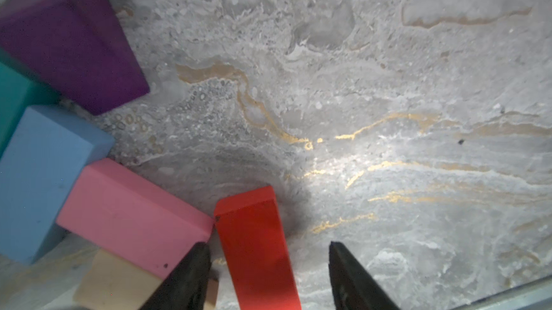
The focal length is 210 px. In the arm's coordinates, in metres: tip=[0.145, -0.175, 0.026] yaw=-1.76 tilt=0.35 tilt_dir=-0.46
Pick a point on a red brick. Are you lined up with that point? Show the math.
Red brick: pixel (256, 257)
Where the gripper would land: (269, 247)
Error right in the picture ≈ -0.006 m
Error up in the picture ≈ -0.005 m
Picture right, in the arm's axes = (cos(yaw), sin(yaw)) = (cos(-1.76), sin(-1.76)) = (-0.188, -0.982)
Picture up, in the arm's axes = (-sin(yaw), cos(yaw)) = (0.982, -0.188)
Move = error right × picture right + error up × picture up = -0.006 × (-0.188, -0.982) + (-0.005) × (0.982, -0.188) = (-0.004, 0.007) m
New position = tip + move = (0.145, -0.175) + (-0.004, 0.007) = (0.141, -0.168) m
Distance to move = √((-0.004)² + 0.007²) = 0.008 m
Lined up (within 0.02 m)? 0.008 < 0.02, so yes
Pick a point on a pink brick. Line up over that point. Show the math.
Pink brick: pixel (135, 218)
Where the gripper would land: (269, 247)
Error right in the picture ≈ -0.060 m
Error up in the picture ≈ 0.016 m
Picture right, in the arm's axes = (cos(yaw), sin(yaw)) = (cos(-1.76), sin(-1.76)) = (-0.188, -0.982)
Picture up, in the arm's axes = (-sin(yaw), cos(yaw)) = (0.982, -0.188)
Move = error right × picture right + error up × picture up = -0.060 × (-0.188, -0.982) + 0.016 × (0.982, -0.188) = (0.027, 0.056) m
New position = tip + move = (0.145, -0.175) + (0.027, 0.056) = (0.172, -0.119) m
Distance to move = √(0.027² + 0.056²) = 0.062 m
Lined up before moving (within 0.02 m)? 0.062 ≥ 0.02, so no
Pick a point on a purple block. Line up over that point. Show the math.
Purple block: pixel (68, 34)
Where the gripper would land: (269, 247)
Error right in the picture ≈ -0.071 m
Error up in the picture ≈ 0.086 m
Picture right, in the arm's axes = (cos(yaw), sin(yaw)) = (cos(-1.76), sin(-1.76)) = (-0.188, -0.982)
Picture up, in the arm's axes = (-sin(yaw), cos(yaw)) = (0.982, -0.188)
Move = error right × picture right + error up × picture up = -0.071 × (-0.188, -0.982) + 0.086 × (0.982, -0.188) = (0.098, 0.054) m
New position = tip + move = (0.145, -0.175) + (0.098, 0.054) = (0.243, -0.121) m
Distance to move = √(0.098² + 0.054²) = 0.112 m
Lined up before moving (within 0.02 m)? 0.112 ≥ 0.02, so no
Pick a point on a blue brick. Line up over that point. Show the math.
Blue brick: pixel (36, 178)
Where the gripper would land: (269, 247)
Error right in the picture ≈ -0.097 m
Error up in the picture ≈ 0.034 m
Picture right, in the arm's axes = (cos(yaw), sin(yaw)) = (cos(-1.76), sin(-1.76)) = (-0.188, -0.982)
Picture up, in the arm's axes = (-sin(yaw), cos(yaw)) = (0.982, -0.188)
Move = error right × picture right + error up × picture up = -0.097 × (-0.188, -0.982) + 0.034 × (0.982, -0.188) = (0.052, 0.089) m
New position = tip + move = (0.145, -0.175) + (0.052, 0.089) = (0.197, -0.086) m
Distance to move = √(0.052² + 0.089²) = 0.103 m
Lined up before moving (within 0.02 m)? 0.103 ≥ 0.02, so no
